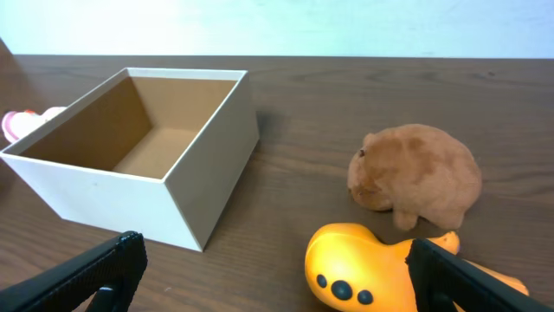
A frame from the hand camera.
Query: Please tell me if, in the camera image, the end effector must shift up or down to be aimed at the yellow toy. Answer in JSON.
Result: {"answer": "down"}
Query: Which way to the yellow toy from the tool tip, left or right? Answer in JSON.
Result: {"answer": "right"}
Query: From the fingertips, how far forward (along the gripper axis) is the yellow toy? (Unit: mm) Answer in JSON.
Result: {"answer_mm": 66}
